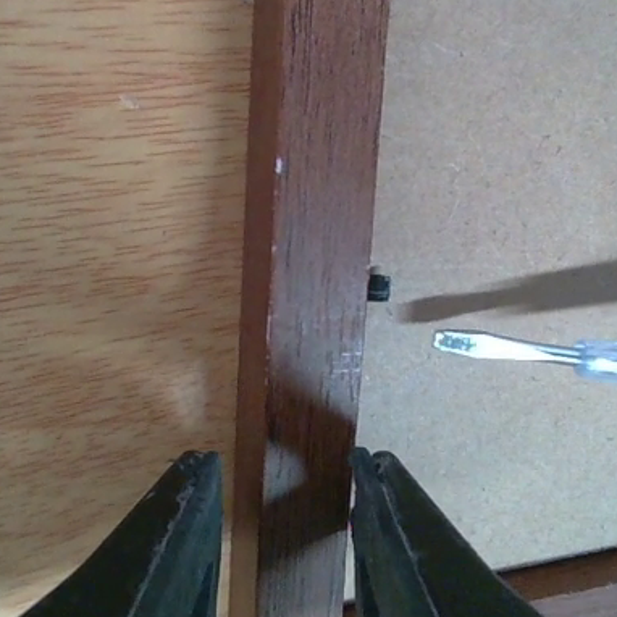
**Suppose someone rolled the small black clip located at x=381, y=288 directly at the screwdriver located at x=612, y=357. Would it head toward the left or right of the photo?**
right

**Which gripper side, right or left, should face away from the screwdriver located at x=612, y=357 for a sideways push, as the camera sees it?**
left

